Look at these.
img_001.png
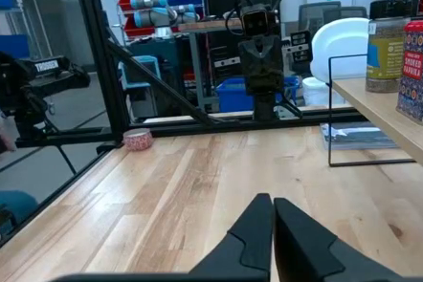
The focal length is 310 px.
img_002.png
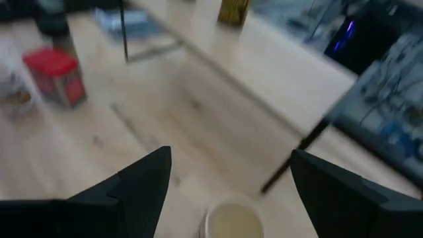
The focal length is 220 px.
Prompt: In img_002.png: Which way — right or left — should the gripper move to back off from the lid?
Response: right

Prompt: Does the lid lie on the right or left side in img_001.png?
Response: right

